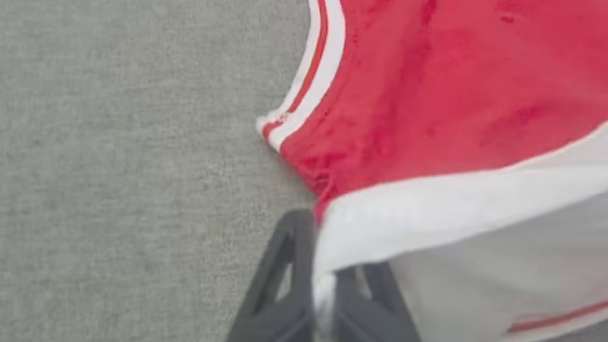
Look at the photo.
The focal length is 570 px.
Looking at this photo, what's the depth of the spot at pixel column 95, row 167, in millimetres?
215

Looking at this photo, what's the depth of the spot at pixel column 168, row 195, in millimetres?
208

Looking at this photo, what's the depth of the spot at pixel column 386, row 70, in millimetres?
228

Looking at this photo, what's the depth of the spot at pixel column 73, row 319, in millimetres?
182

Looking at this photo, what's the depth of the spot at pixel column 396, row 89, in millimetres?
225

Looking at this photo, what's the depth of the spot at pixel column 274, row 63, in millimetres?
250

